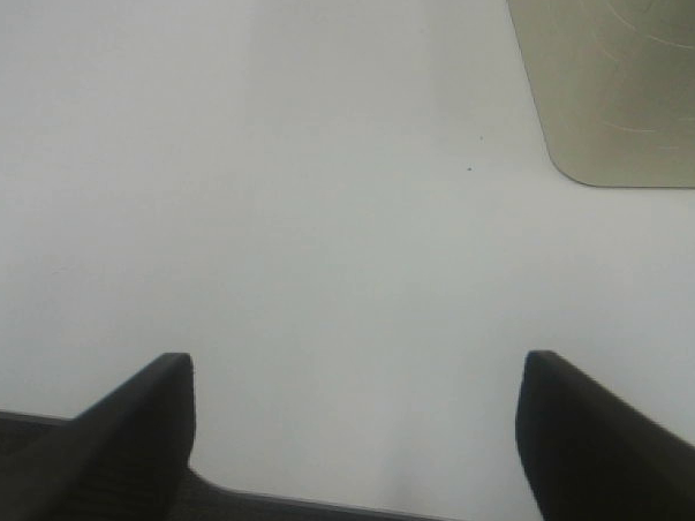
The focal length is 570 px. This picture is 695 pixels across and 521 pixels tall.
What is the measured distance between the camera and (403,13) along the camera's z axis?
0.502m

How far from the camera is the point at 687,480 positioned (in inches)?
2.88

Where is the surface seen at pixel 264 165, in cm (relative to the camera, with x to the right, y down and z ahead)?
(-5.9, -6.8, 41.1)

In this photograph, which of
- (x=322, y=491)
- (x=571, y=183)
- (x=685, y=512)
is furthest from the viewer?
(x=571, y=183)

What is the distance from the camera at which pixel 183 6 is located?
1.627 feet

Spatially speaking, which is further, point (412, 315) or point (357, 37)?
point (357, 37)

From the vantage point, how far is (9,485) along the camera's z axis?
0.238 ft

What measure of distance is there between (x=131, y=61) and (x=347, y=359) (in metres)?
0.299

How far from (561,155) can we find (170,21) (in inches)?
13.22

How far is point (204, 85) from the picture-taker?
0.449 metres

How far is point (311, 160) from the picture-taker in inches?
16.36

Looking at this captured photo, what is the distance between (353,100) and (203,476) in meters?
0.287

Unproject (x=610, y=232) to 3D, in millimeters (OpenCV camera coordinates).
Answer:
(180, -19, 394)

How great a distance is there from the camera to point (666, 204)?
1.336ft

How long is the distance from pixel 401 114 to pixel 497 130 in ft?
0.242

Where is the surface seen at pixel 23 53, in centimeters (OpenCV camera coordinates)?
(-25.5, -16.3, 45.9)

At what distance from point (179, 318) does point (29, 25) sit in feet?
0.997

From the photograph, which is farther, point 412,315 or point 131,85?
point 131,85

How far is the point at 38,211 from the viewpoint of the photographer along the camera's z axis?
385 millimetres

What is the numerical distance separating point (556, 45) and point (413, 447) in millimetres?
286

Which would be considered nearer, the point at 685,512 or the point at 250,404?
the point at 685,512

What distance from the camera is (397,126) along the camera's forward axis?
0.435 meters

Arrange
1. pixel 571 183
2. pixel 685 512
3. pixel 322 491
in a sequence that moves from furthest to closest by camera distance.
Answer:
pixel 571 183 → pixel 322 491 → pixel 685 512
